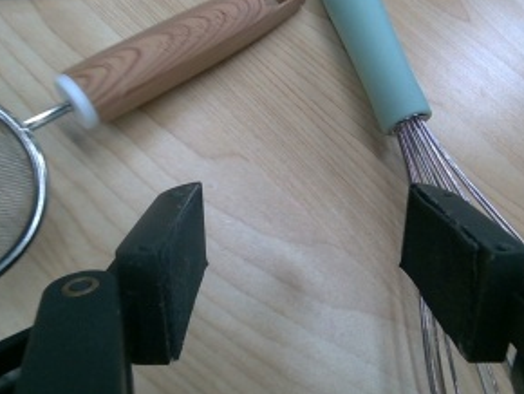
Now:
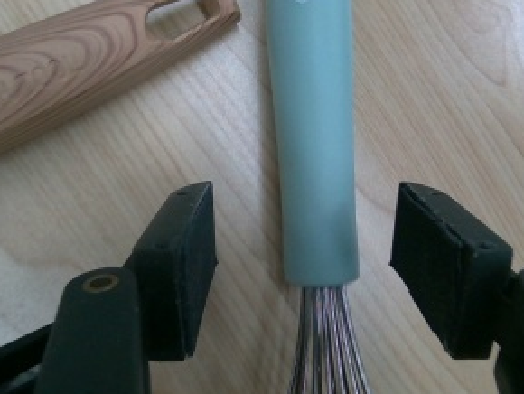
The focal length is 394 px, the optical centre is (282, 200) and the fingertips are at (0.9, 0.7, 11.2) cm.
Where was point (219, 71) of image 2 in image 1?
[300, 33]
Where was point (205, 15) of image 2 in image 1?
out of view
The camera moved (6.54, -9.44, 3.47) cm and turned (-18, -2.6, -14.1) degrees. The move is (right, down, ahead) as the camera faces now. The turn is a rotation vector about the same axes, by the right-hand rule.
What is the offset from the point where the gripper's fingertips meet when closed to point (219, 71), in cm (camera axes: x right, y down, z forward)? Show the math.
In image 1: (300, 33)
Lens distortion: small
With the camera's turn undone = (300, 33) rotated by (18, 2.6, 14.1) degrees = (390, -127)
Shift in y = -127 - 71 = -198 px
Pixels from centre = -127 - 200 = -327 px
Depth = (focal length * move down - pixels from centre * move ahead) / shift = (394 * (-9.44) - (-327) * 3.47) / (-198) = (-3719.36 - (-1134.69)) / (-198) = -2584.67 / (-198) = 13.1 cm
Right of the camera = (x - centre x) * depth / focal length = (219 - 282) * 13.1 / 394 = -2.1 cm
Down from the camera = (y - centre y) * depth / focal length = (71 - 200) * 13.1 / 394 = -4.3 cm
Offset = (right, down, depth) - fingertips = (-2.1, -4.3, 13.1) - (0.9, 0.7, 11.2) = (-3.0, -5.0, 1.9) cm
Would the fingertips close on that exact spot? no
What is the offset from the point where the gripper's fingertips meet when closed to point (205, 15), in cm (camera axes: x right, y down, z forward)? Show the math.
In image 1: out of view, so can't triangulate
Estimated depth ≈ 12.5 cm
Right of the camera = (x - centre x) * depth / focal length = (205 - 282) * 12.5 / 394 = -2.4 cm
Down from the camera = (y - centre y) * depth / focal length = (15 - 200) * 12.5 / 394 = -5.9 cm
Offset = (right, down, depth) - fingertips = (-2.4, -5.9, 12.5) - (0.9, 0.7, 11.2) = (-3.3, -6.6, 1.3) cm
Would the fingertips close on that exact spot? no
